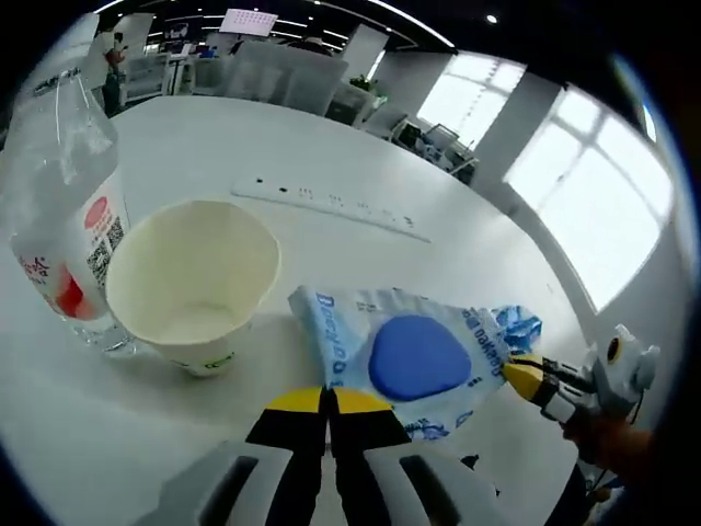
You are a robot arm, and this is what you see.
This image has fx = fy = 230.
Along the camera's viewing axis, the point at (416, 246) is 28.6 centimetres out.
Along the camera's viewing axis, the tabletop at (197, 132) is 30.0 centimetres out.
Along the camera's viewing axis, the point at (493, 249) is 38.3 centimetres out.
Along the camera's viewing axis, the point at (528, 170) is 165.2 centimetres out.
Along the camera's viewing axis, the point at (223, 109) is 39.6 centimetres out.
Along the camera's viewing axis, the point at (510, 434) is 16.2 centimetres out.
The distance of the tabletop at (197, 132) from the point at (377, 457) is about 48.5 centimetres.
Seen from the camera, the point at (377, 457) lies at a depth of 5.2 centimetres.
